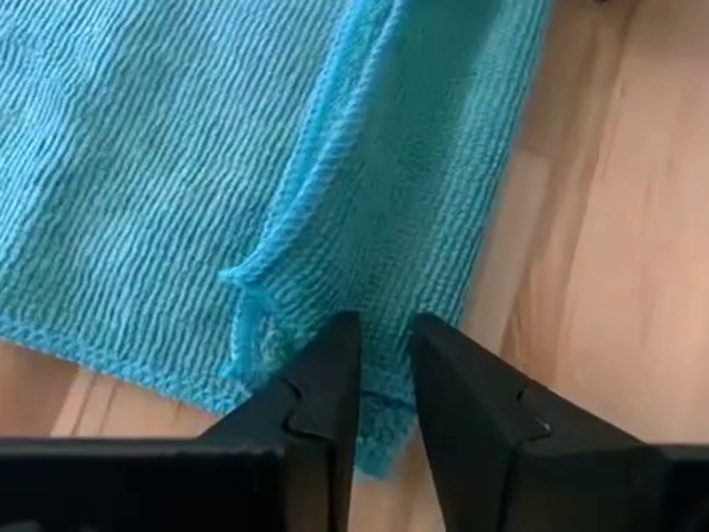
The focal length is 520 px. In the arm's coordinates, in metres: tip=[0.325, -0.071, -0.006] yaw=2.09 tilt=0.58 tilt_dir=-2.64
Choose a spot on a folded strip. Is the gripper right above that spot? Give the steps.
Folded strip: pixel (376, 376)
Where the gripper would land: (395, 339)
Offset right in the picture ≈ -0.004 m
Offset up in the picture ≈ -0.008 m
Picture right, in the arm's axes = (cos(yaw), sin(yaw)) = (cos(2.09), sin(2.09)) = (-0.496, 0.868)
Picture up, in the arm's axes = (-sin(yaw), cos(yaw)) = (-0.868, -0.496)
Move = offset right · picture right + offset up · picture up = -0.004 · (-0.496, 0.868) + (-0.008) · (-0.868, -0.496) = (0.009, 0.000) m
Goal = tip + move = (0.325, -0.071) + (0.009, 0.000) = (0.334, -0.071) m
Length of the move = √(0.009² + 0.000²) = 0.009 m
Lined up (within 0.02 m)? 0.009 < 0.02, so yes
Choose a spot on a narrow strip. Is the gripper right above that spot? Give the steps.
Narrow strip: pixel (423, 165)
Where the gripper would land: (395, 339)
Offset right in the picture ≈ 0.006 m
Offset up in the picture ≈ 0.036 m
Picture right, in the arm's axes = (cos(yaw), sin(yaw)) = (cos(2.09), sin(2.09)) = (-0.496, 0.868)
Picture up, in the arm's axes = (-sin(yaw), cos(yaw)) = (-0.868, -0.496)
Move = offset right · picture right + offset up · picture up = 0.006 · (-0.496, 0.868) + 0.036 · (-0.868, -0.496) = (-0.034, -0.013) m
Goal = tip + move = (0.325, -0.071) + (-0.034, -0.013) = (0.291, -0.084) m
Length of the move = √((-0.034)² + (-0.013)²) = 0.036 m
Lined up (within 0.02 m)? 0.036 ≥ 0.02, so no
